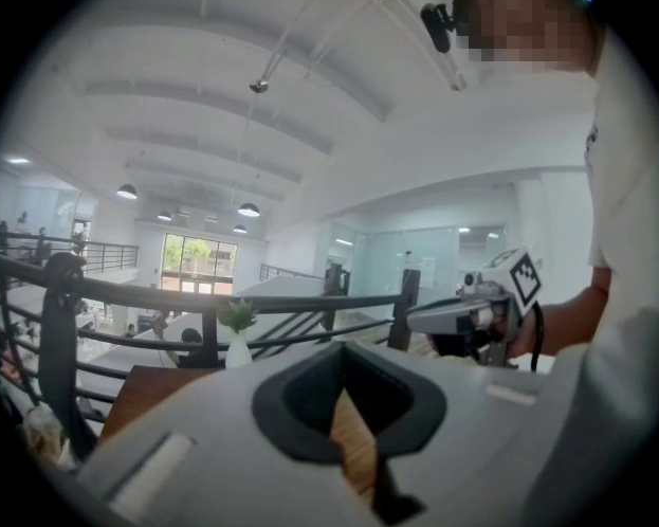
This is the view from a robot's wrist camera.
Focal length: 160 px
**Next: the spot at pixel (334, 122) or the spot at pixel (217, 161), which is closer to the camera?**
The spot at pixel (334, 122).

**Tell which is farther away: the spot at pixel (284, 153) or the spot at pixel (282, 222).**
The spot at pixel (282, 222).

**Please determine whether the spot at pixel (468, 264) is closer to the camera than the spot at pixel (208, 280). Reply YES or NO.**
YES.

